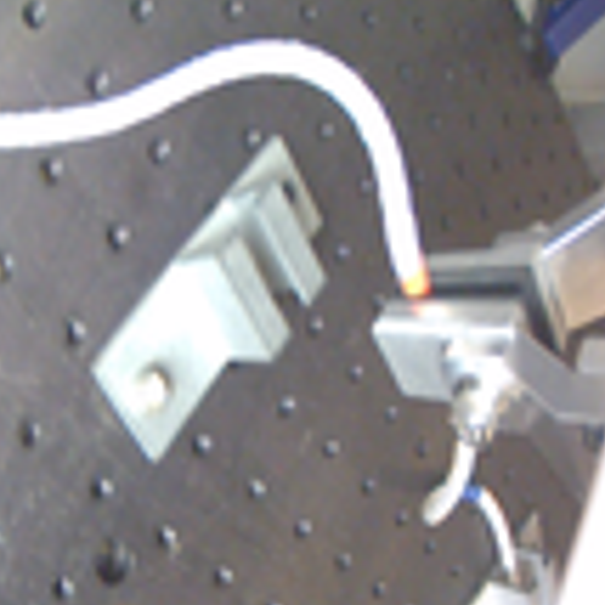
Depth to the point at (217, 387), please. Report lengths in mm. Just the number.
189
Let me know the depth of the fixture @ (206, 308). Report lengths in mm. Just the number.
180
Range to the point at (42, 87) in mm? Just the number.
153
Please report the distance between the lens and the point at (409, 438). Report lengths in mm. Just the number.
250
